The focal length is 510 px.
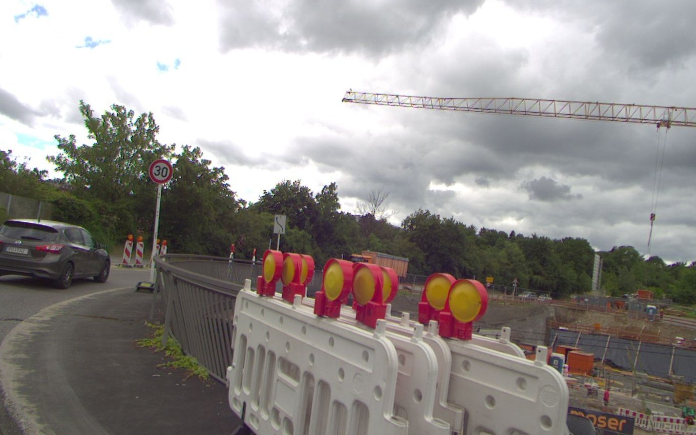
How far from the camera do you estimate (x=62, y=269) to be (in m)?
11.7

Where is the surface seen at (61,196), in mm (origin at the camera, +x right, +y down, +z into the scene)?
(-17908, -1226, 31940)

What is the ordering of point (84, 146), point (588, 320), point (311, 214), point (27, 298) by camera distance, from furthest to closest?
point (588, 320), point (311, 214), point (84, 146), point (27, 298)

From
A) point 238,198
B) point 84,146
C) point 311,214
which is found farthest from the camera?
point 311,214

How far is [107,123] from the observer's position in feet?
125

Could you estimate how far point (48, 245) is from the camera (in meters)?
11.3

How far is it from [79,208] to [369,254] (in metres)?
35.6

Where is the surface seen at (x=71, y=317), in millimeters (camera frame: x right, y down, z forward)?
(-4149, 1452, 7567)

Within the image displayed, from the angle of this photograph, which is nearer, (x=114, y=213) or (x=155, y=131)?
(x=114, y=213)

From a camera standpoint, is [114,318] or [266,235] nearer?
[114,318]

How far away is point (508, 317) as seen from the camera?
5799 cm

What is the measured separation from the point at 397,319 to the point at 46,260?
412 inches

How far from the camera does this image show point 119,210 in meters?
35.9

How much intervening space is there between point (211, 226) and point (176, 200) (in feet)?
21.9

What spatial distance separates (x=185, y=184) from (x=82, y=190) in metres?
7.25

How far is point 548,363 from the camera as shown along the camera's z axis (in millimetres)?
48540

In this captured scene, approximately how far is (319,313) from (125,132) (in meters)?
41.9

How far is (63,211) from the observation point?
3125 cm

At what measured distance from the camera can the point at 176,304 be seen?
6.15 meters

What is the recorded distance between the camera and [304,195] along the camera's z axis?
63.0 meters

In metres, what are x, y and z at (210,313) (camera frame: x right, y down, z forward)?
(-1.47, 0.99, 5.35)

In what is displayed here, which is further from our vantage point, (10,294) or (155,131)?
(155,131)

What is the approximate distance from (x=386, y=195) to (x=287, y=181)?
17343 mm
